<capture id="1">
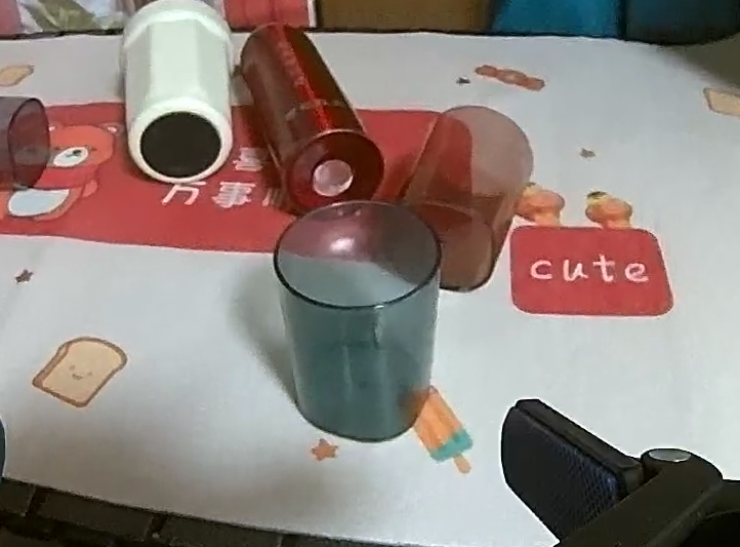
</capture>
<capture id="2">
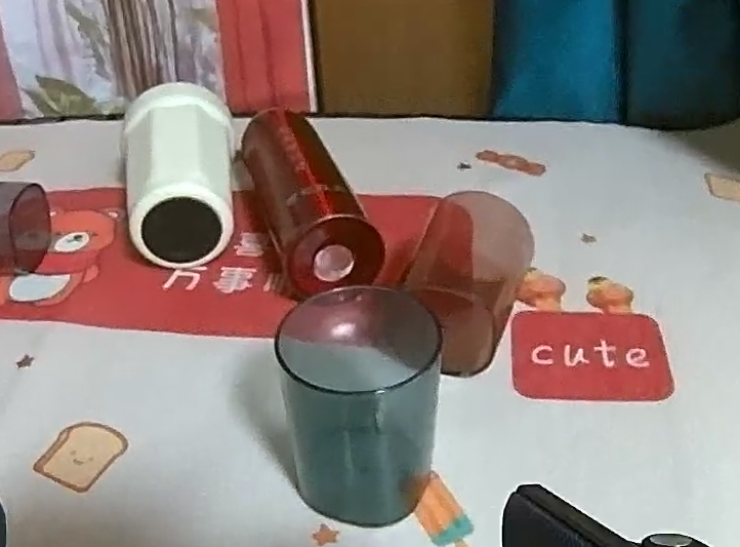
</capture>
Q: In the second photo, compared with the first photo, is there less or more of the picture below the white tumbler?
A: less
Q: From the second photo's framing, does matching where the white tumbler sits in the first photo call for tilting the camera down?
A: yes
